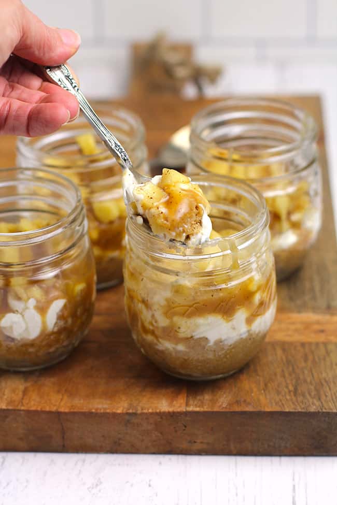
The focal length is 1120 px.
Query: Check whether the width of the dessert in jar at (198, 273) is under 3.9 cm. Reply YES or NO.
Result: NO.
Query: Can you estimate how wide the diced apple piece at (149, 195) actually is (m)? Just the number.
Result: 0.016
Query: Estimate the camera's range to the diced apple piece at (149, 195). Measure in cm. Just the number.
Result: 53.4
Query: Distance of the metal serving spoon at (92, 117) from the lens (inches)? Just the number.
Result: 22.1
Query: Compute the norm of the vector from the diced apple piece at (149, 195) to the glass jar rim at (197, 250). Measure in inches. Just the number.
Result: 1.4
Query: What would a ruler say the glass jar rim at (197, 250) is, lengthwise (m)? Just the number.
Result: 0.064
